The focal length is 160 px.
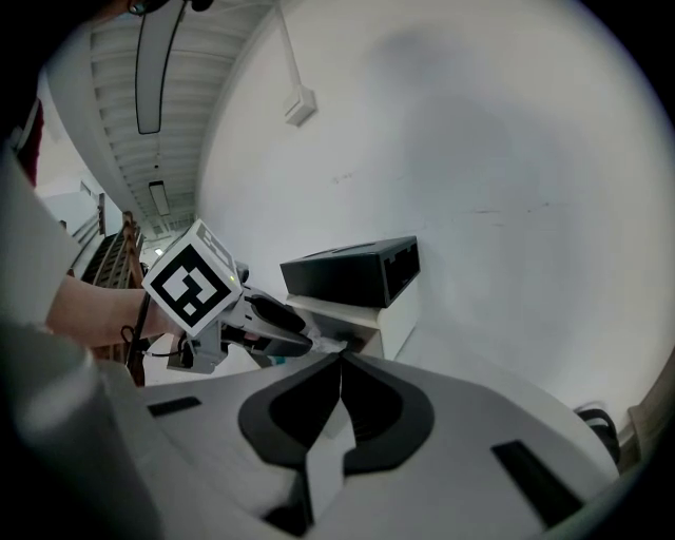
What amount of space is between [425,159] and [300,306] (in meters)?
0.354

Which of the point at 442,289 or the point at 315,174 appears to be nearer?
the point at 442,289

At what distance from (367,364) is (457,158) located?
30.9cm

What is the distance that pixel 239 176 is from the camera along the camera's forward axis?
0.685m

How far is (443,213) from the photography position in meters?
0.234

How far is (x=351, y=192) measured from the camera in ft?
1.094

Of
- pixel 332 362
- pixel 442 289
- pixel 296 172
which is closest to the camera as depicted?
pixel 332 362

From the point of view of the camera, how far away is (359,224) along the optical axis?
347 millimetres

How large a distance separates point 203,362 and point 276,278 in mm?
589

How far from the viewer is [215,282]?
0.109 metres

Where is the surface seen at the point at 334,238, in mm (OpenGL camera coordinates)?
(-13, 84, -406)

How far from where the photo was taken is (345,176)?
1.083 ft

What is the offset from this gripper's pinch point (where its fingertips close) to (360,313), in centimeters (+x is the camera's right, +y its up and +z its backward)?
(3.4, -0.4, -10.3)

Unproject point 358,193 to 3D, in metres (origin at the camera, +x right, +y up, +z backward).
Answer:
(0.039, 0.170, -0.325)

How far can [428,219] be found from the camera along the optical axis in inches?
9.96

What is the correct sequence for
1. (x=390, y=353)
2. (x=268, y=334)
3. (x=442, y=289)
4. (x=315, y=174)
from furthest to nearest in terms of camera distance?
(x=315, y=174)
(x=442, y=289)
(x=390, y=353)
(x=268, y=334)

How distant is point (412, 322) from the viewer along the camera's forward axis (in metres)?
0.257

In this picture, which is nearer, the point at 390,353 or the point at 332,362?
the point at 332,362

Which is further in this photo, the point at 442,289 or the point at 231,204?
the point at 231,204

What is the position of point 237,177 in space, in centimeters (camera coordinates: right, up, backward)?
(-55.6, 51.2, -71.0)

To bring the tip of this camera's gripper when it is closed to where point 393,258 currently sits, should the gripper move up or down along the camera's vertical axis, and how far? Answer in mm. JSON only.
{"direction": "up", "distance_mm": 69}

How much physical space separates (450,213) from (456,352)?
0.917 ft

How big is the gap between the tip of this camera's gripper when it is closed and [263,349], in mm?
104

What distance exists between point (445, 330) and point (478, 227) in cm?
20.9

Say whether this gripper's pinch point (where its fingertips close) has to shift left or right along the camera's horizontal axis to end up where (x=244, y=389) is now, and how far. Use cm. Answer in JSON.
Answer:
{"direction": "left", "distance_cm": 3.7}

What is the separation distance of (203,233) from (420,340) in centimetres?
37.9

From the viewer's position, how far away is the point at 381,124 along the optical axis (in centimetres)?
24.1
